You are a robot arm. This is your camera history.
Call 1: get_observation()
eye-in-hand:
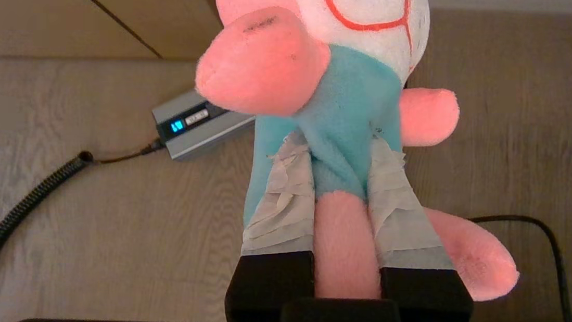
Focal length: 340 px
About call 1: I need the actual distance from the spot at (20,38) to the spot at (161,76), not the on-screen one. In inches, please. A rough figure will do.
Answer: 9in
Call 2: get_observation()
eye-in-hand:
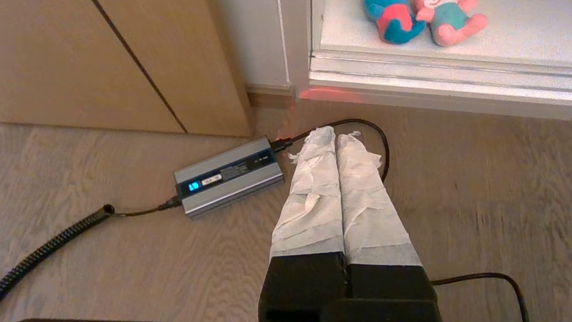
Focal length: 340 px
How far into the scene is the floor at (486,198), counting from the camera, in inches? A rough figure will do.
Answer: 29in
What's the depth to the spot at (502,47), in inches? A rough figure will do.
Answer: 31in
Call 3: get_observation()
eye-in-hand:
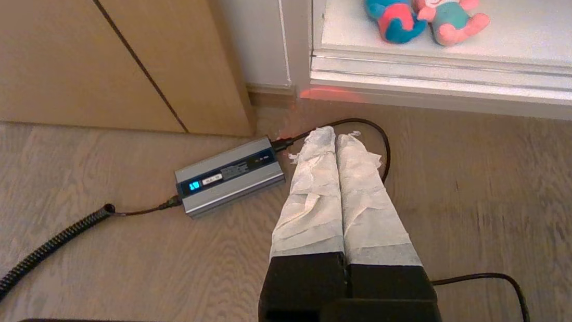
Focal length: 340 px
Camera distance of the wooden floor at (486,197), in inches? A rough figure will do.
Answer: 29in
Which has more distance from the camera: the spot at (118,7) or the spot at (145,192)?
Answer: the spot at (145,192)
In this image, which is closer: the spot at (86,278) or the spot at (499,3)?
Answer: the spot at (86,278)
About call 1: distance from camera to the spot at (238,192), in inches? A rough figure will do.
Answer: 26in
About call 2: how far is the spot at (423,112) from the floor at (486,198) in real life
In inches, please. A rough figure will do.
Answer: 10in
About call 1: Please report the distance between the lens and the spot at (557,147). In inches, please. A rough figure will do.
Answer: 24in
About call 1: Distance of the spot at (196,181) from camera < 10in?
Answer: no
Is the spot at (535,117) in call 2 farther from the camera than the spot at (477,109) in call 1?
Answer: yes
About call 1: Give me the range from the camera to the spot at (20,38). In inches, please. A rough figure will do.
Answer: 24in
